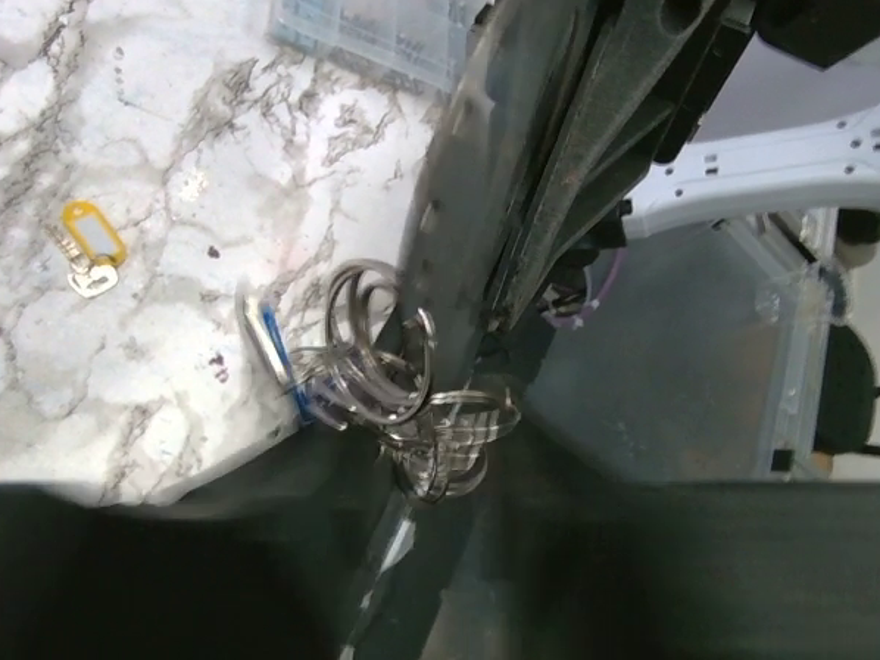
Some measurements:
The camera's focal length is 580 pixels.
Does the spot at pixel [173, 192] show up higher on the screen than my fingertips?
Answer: yes
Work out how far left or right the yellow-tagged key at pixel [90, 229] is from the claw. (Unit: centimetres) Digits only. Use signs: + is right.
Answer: -23.5
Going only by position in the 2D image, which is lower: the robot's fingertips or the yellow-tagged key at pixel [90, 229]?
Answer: the robot's fingertips
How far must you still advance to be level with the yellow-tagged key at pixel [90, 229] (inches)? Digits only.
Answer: 8.0
